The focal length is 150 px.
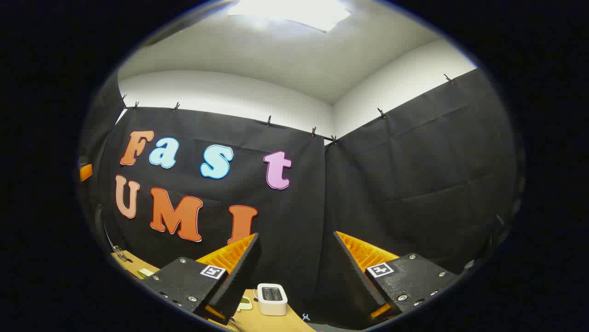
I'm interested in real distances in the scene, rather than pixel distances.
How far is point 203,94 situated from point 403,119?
197.9 cm

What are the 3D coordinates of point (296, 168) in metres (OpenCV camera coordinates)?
(0.033, -0.081, 0.937)

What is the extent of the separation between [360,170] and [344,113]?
1.214 metres

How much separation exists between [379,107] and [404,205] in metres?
1.134

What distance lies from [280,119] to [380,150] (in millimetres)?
1304

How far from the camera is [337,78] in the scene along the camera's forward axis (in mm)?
1457

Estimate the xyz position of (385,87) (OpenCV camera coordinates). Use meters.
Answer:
(0.936, -1.049, 1.020)

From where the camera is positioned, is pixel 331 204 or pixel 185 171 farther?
pixel 331 204

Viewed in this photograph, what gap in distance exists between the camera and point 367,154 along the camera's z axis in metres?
0.817

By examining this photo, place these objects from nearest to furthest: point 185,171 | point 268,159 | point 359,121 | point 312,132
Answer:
point 185,171 < point 268,159 < point 312,132 < point 359,121

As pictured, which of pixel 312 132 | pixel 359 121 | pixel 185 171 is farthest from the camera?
pixel 359 121

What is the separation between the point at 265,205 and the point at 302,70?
187.3 centimetres

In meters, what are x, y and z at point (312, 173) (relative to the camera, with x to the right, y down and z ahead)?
(0.136, -0.055, 0.981)

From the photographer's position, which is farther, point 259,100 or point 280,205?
point 259,100

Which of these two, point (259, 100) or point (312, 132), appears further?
point (259, 100)

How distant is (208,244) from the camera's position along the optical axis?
637mm

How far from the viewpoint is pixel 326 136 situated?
3.942 feet

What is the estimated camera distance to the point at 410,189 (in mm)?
531

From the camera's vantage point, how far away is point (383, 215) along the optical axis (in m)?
0.636

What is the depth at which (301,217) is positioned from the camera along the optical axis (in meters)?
0.859

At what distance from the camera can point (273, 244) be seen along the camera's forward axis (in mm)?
764

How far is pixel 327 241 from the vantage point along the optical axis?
0.855 meters

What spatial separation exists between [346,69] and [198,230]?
7.286 feet
